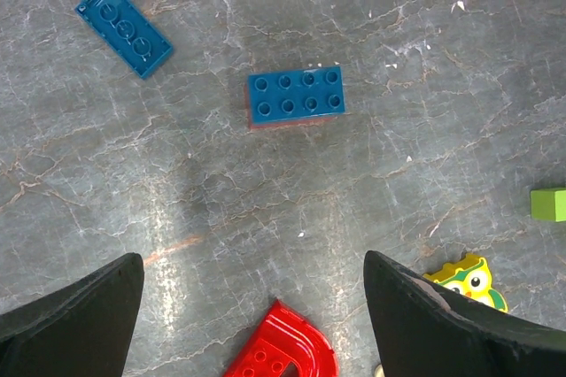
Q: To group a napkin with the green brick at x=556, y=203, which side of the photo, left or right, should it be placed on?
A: right
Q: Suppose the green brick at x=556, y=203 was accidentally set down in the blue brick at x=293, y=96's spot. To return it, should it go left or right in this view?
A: right
